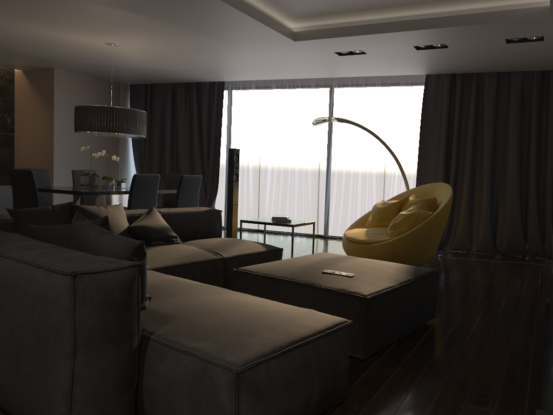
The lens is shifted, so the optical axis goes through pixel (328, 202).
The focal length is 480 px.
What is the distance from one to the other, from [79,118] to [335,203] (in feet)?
12.7

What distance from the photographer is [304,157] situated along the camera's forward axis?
7.88 meters

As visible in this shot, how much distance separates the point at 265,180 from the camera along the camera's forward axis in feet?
26.5

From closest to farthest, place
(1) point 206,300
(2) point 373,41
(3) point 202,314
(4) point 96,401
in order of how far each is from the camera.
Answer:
(4) point 96,401
(3) point 202,314
(1) point 206,300
(2) point 373,41

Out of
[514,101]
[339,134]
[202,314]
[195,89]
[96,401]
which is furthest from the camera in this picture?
[195,89]

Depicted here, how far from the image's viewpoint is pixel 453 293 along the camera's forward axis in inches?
171

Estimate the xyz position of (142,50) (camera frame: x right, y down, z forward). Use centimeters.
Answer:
(-234, -191, 598)

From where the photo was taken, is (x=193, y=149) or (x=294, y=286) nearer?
(x=294, y=286)

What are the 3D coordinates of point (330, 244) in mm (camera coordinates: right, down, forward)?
(30, 624, 7106)

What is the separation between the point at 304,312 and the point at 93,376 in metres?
0.90

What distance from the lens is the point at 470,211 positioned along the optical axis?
22.2 feet

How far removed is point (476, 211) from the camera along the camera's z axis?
6.77 m

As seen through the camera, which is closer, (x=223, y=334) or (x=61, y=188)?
(x=223, y=334)

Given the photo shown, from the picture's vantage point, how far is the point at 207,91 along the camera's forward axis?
819cm

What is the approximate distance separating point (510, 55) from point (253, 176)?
4.55 meters

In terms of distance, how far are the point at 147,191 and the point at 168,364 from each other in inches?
147

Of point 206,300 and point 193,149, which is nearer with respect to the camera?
point 206,300

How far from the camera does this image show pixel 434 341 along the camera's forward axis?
120 inches

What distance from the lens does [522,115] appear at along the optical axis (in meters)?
6.44

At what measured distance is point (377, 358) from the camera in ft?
8.93

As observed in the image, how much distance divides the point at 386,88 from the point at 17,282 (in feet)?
20.7

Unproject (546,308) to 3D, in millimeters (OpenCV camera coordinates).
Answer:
(1618, 789, 3537)

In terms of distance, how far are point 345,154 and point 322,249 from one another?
1819mm
